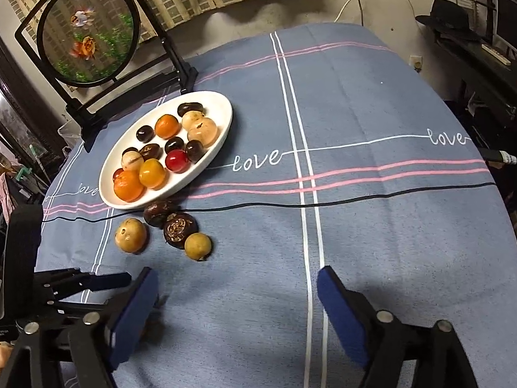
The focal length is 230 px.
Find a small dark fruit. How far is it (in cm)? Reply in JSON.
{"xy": [179, 225], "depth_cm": 25.4}
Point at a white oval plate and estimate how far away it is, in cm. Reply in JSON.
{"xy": [217, 107], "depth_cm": 35.6}
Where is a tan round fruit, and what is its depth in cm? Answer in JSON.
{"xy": [130, 234], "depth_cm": 26.8}
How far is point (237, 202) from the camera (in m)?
0.259
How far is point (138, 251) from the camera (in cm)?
28.4
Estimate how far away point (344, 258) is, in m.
0.181
